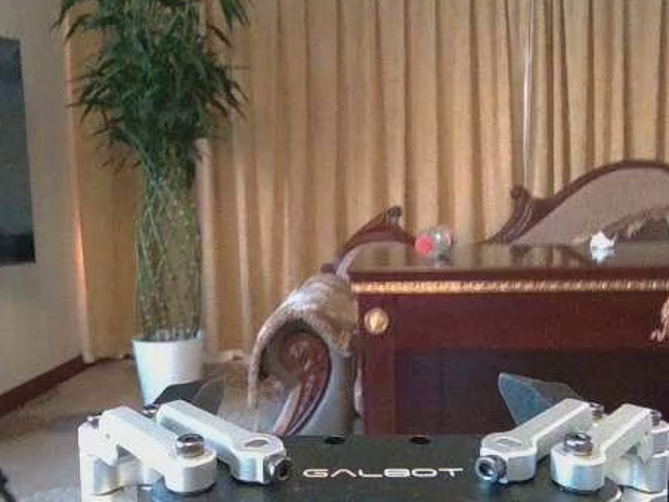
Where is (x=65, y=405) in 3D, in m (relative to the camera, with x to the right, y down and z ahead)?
(-1.273, 0.731, 2.740)

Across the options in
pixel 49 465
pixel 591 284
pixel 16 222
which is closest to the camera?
pixel 591 284

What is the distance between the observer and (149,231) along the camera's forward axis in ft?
8.466

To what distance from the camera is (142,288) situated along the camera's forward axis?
8.534 ft

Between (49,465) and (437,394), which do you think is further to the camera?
(49,465)

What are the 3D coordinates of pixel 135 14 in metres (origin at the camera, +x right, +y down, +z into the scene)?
(-0.848, -1.009, 2.463)

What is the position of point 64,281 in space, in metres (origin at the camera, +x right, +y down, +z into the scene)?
(-1.477, 0.166, 3.167)

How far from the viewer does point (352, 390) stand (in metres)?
1.794

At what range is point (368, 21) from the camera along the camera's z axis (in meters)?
3.111

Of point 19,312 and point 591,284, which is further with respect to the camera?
point 19,312

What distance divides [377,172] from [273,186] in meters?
0.575

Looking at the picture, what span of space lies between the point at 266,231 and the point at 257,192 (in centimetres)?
21.9

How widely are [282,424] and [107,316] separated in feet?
6.257

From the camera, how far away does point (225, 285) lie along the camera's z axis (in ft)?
10.797

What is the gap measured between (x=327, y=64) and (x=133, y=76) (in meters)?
1.114

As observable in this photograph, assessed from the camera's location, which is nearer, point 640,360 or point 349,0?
point 640,360

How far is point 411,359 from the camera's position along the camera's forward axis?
111.6cm

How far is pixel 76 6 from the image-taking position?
10.001 ft

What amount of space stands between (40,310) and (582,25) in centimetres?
317.6

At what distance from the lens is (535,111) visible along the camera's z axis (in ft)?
10.088

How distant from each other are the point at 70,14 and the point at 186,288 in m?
1.672

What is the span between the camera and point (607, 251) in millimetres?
1246

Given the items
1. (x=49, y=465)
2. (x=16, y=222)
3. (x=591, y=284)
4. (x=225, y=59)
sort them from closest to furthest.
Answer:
(x=591, y=284) → (x=49, y=465) → (x=16, y=222) → (x=225, y=59)
